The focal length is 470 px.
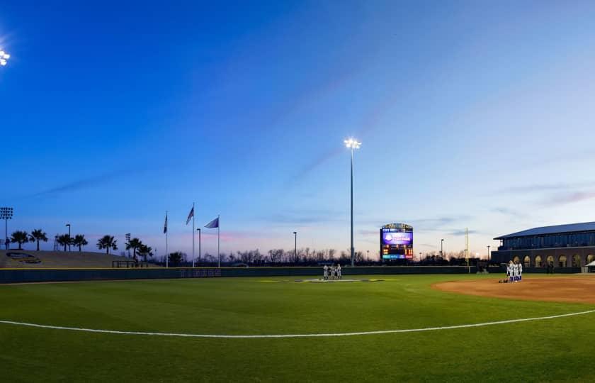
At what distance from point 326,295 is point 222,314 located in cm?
975

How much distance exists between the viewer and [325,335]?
1070cm

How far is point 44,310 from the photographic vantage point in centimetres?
1664

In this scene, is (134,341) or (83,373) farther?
(134,341)

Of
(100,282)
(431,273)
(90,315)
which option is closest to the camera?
(90,315)

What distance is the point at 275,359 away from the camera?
8102 mm

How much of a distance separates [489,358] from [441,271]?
199ft

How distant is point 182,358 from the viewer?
823 cm

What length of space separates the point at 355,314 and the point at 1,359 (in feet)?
31.8

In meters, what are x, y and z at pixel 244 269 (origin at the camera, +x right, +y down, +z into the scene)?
(-6.15, 8.92, 54.00)

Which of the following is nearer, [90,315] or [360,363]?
[360,363]

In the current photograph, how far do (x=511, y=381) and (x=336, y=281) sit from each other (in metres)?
33.1

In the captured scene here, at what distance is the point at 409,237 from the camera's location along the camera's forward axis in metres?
78.9

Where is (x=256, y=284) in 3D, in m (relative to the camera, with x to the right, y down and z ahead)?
(-3.07, 7.02, 35.38)

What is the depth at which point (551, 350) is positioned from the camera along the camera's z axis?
8633mm

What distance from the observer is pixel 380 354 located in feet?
27.7

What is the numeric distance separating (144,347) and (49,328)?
4.37 metres

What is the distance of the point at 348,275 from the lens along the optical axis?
184 ft

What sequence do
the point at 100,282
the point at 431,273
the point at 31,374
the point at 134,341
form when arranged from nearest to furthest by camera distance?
1. the point at 31,374
2. the point at 134,341
3. the point at 100,282
4. the point at 431,273

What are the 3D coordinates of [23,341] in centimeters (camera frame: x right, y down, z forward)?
(-588, 321, 1005)

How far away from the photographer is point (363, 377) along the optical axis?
6891 mm

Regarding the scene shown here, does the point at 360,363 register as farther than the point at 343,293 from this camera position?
No

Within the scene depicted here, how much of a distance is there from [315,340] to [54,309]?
37.4 feet
